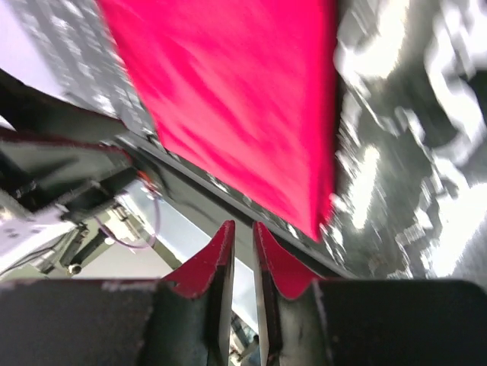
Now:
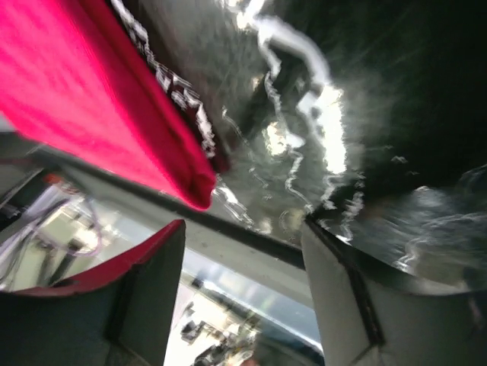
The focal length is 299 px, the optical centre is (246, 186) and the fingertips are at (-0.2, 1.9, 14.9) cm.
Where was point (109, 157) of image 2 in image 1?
[249, 185]
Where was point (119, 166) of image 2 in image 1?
[254, 193]
